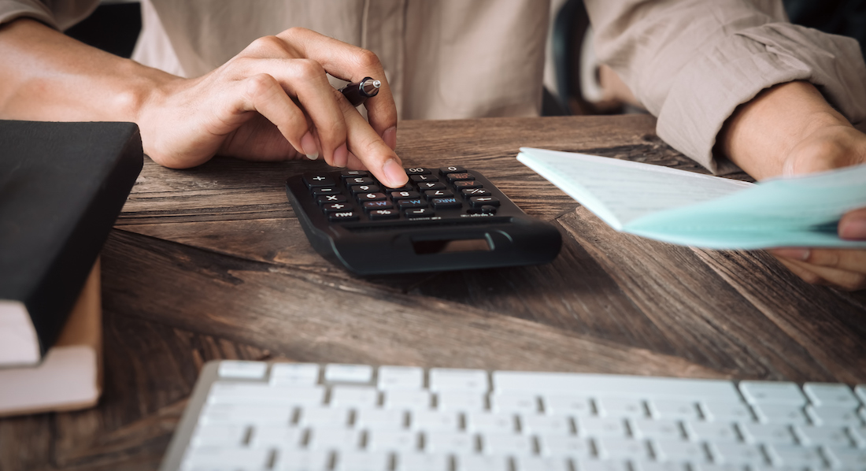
What's the depth to the keyboard key at 614,385, in centimetres?

26.6

Work out which of the black calculator and the point at 16,372 is closer to the camera.

point at 16,372

Is the point at 38,67 nearer than 40 cm to the camera or not?

no

Taking 60 cm as the threshold, is the point at 802,405 beyond it from the camera?

no

